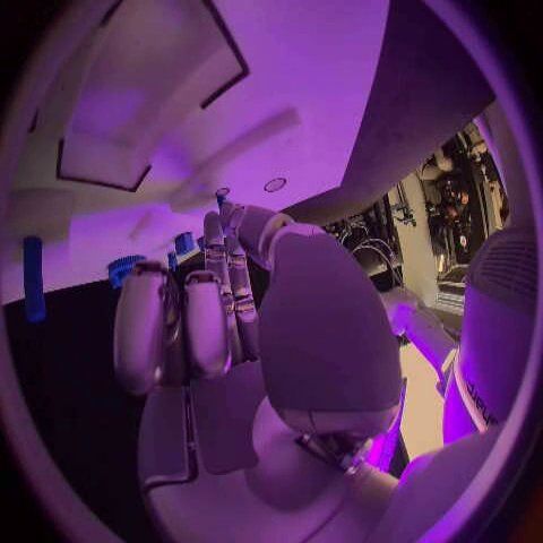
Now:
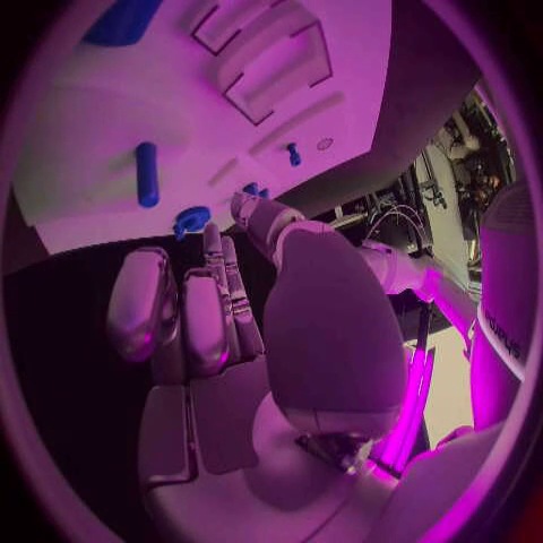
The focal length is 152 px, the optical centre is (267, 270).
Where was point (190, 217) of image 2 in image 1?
[122, 268]
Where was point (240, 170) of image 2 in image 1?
[161, 222]
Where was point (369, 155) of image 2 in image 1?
[339, 189]
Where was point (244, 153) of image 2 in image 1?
[160, 204]
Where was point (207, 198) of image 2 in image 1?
[135, 249]
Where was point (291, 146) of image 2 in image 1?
[219, 193]
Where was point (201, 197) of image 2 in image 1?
[128, 249]
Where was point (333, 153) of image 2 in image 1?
[290, 190]
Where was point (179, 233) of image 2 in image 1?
[115, 281]
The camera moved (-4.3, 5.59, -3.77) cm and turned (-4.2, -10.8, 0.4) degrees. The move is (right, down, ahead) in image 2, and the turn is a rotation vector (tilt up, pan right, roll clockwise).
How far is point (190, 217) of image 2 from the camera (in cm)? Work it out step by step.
Match in image 1: (122, 268)
Lens distortion: too large to triangulate
Depth ≈ 22.3 cm
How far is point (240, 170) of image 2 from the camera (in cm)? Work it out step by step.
Match in image 1: (161, 222)
Lens distortion: too large to triangulate
Depth ≈ 17.8 cm
